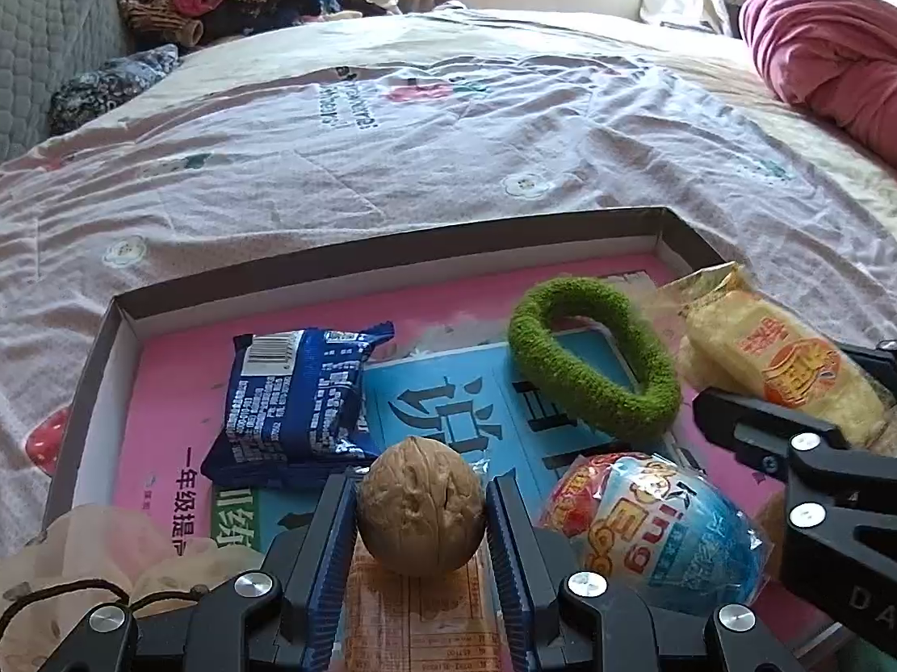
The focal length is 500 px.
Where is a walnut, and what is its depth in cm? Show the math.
Pixel: (421, 517)
Opposite edges: (371, 464), (472, 558)
Size in the image = √((472 − 371)² + (558 − 464)²) = 138 px
Physical size ≈ 3.3 cm
Depth = focal length × physical size ÷ size in the image = 500 × 3.3 ÷ 138 = 12.0 cm
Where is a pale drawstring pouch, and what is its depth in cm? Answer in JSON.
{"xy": [55, 573], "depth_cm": 9.3}
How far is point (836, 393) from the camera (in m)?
0.110
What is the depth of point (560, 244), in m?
0.252
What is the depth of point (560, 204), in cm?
29.4
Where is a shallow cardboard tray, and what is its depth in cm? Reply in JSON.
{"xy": [127, 324], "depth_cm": 22.2}
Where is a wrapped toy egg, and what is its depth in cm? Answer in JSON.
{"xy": [660, 534], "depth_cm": 10.4}
